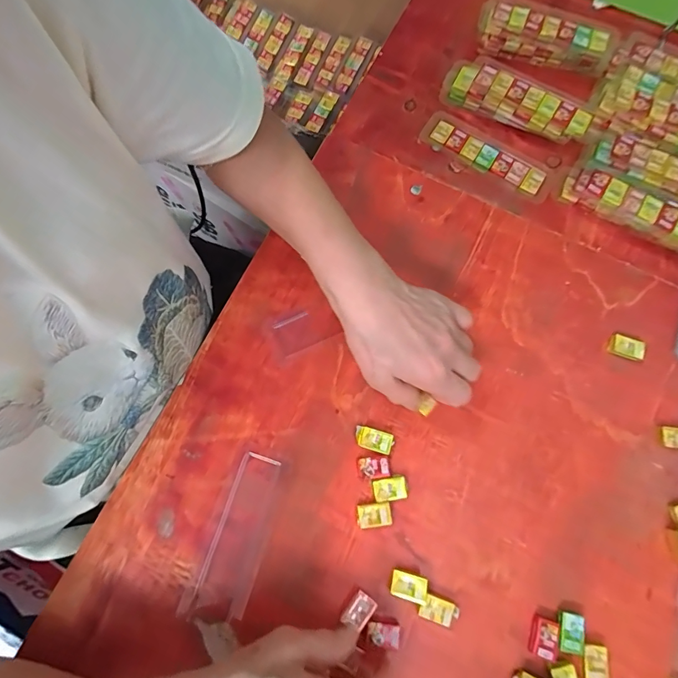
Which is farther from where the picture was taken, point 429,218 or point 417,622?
point 429,218

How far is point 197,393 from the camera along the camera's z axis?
35.5 cm

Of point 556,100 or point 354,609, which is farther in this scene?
point 556,100

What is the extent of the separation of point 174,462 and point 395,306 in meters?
0.219

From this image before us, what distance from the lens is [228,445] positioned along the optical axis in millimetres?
346

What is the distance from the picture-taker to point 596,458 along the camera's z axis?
14.80 inches

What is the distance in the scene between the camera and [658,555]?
0.359 m

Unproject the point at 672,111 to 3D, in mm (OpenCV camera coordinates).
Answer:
(326, -225, 430)

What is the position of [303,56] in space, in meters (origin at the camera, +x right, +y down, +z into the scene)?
(-0.069, -0.530, 0.760)

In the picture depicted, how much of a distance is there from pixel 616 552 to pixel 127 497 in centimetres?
39.1

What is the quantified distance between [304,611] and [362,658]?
5.1 cm

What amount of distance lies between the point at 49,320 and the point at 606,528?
16.79 inches

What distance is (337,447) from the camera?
1.170 feet

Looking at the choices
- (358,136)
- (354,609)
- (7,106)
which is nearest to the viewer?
(7,106)

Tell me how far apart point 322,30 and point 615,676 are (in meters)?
0.967

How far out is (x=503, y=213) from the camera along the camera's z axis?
423 millimetres

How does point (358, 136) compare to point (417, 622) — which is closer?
point (417, 622)

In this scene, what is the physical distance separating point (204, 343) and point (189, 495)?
0.125 metres

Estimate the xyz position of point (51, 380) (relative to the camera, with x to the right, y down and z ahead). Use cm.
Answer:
(-16.7, 2.4, 23.2)

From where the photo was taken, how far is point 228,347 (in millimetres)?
364

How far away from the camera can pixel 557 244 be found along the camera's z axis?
1.392 ft

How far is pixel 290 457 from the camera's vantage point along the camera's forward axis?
0.351 meters

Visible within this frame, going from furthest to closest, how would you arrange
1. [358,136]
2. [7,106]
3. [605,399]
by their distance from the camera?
[358,136]
[605,399]
[7,106]
